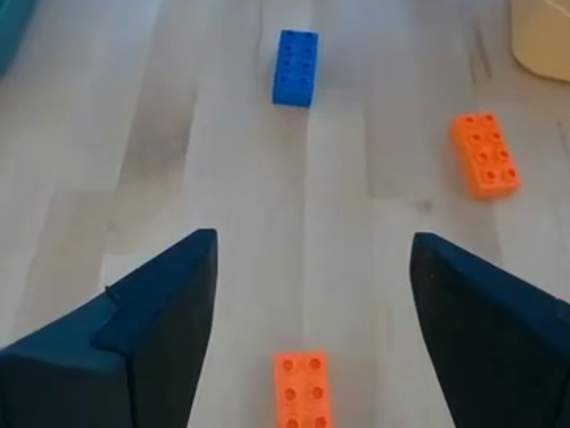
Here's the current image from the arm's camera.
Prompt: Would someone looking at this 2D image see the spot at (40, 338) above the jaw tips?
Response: No.

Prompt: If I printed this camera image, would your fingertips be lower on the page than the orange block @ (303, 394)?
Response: No.

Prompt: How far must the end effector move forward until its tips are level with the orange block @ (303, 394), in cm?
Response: 13.9 cm.

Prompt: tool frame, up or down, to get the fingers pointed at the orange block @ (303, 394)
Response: Down.

